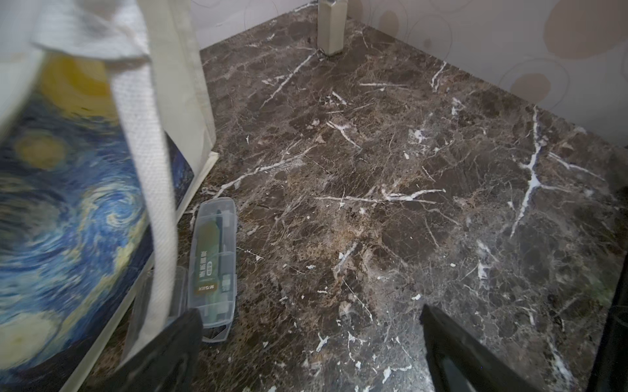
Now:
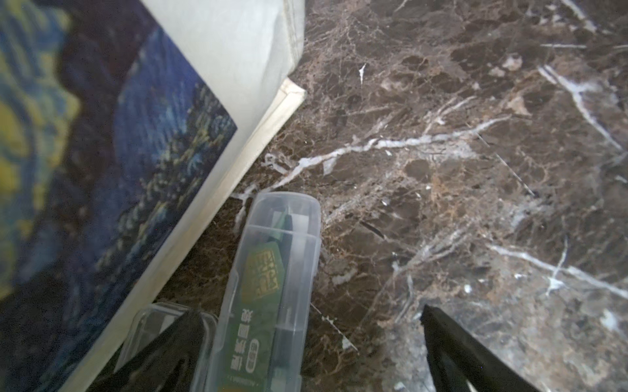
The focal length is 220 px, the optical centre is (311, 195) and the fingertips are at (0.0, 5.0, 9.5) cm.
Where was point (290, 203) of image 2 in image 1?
[219, 205]
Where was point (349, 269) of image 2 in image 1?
[254, 226]
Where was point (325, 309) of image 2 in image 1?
[245, 247]
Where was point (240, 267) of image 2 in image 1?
[196, 236]
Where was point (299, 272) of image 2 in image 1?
[228, 230]
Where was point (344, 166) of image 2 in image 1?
[245, 182]
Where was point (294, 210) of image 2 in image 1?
[222, 209]
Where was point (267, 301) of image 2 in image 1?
[213, 245]
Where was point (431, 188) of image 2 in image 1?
[287, 182]
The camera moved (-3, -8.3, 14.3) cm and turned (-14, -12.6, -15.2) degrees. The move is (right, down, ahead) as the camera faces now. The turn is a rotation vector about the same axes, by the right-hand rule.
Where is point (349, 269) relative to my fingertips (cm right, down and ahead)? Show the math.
Match in image 1: (254, 226)
Lens distortion: small
With the camera's turn undone = (254, 226) rotated by (14, 12.6, 15.2) degrees = (304, 163)
Shift in y = 163 - 269 = -106 px
Pixels from centre = 163 - 195 = -32 px
Depth = (focal length * move down - pixels from centre * move ahead) / shift = (220 * (-8.3) - (-32) * 14.3) / (-106) = (-1826 - (-457.6)) / (-106) = -1368.4 / (-106) = 12.9 cm
Right of the camera ≈ 2.2 cm
Down from the camera ≈ 4.1 cm
From the fingertips = (right, down, depth) - fingertips = (2.2, 4.1, 12.9) - (0.0, 5.0, 9.5) = (2.2, -0.9, 3.4) cm
If I closed now, would that point be between the fingertips? no
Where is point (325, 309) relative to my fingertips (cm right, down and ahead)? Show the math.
Match in image 1: (245, 247)
Lens distortion: small
With the camera's turn undone = (245, 247) rotated by (14, 12.6, 15.2) degrees = (292, 180)
Shift in y = 180 - 309 = -129 px
Pixels from centre = 180 - 195 = -15 px
Depth = (focal length * move down - pixels from centre * move ahead) / shift = (220 * (-8.3) - (-15) * 14.3) / (-129) = (-1826 - (-214.5)) / (-129) = -1611.5 / (-129) = 12.5 cm
Right of the camera ≈ 0.8 cm
Down from the camera ≈ 6.1 cm
From the fingertips = (right, down, depth) - fingertips = (0.8, 6.1, 12.5) - (0.0, 5.0, 9.5) = (0.8, 1.1, 3.0) cm
If I closed now, would that point be between the fingertips? no
